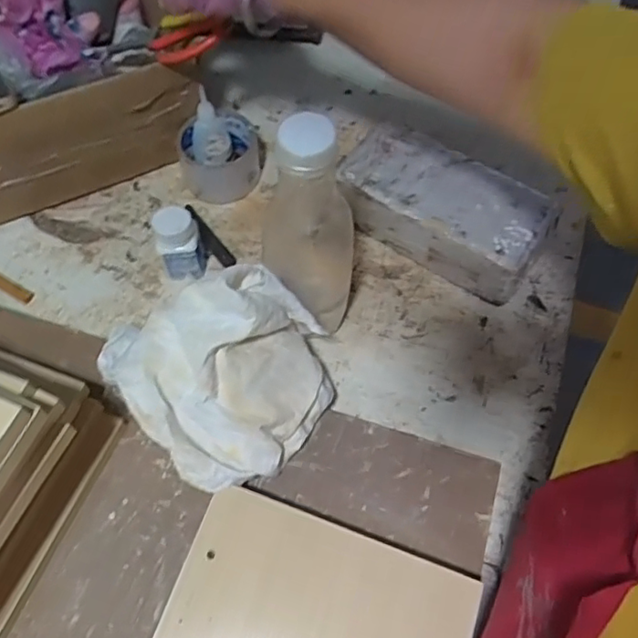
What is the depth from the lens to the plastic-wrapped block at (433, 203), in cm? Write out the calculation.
Edge pixels: (346, 156), (533, 258)
Actual size across the view ≈ 21.3 cm
Size in pixels = √((533 - 346)² + (258 - 156)²) = 213 px
Focal length ≈ 580 px
Depth = focal length · actual size / size in pixels = 580 · 21.3 / 213 = 58.0 cm
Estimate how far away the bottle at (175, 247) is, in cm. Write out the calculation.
Edge pixels: (168, 206), (187, 279)
Actual size across the view ≈ 7.2 cm
Size in pixels = √((187 - 168)² + (279 - 206)²) = 75 px
Depth = focal length · actual size / size in pixels = 580 · 7.2 / 75 = 55.7 cm
